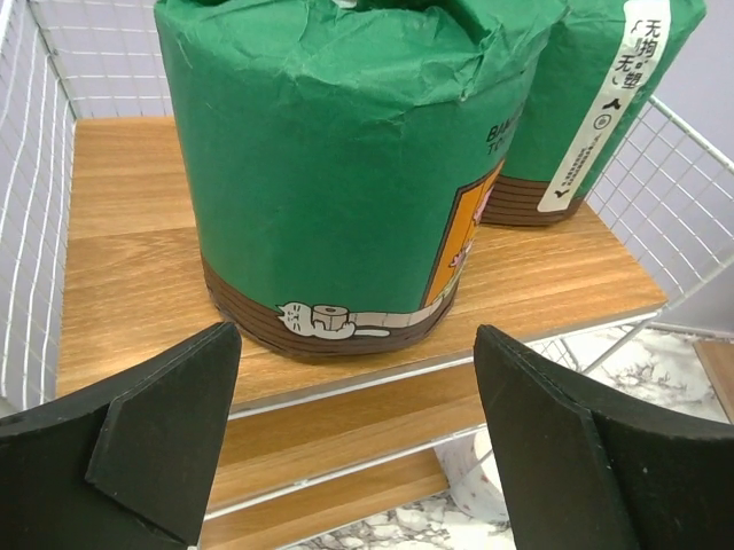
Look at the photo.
The distance from the camera to the surface at (412, 435) is 34.2 cm.
The distance from the camera to the surface at (462, 44) is 10.7 cm.
The distance from the camera to the surface at (403, 83) is 10.1 cm.
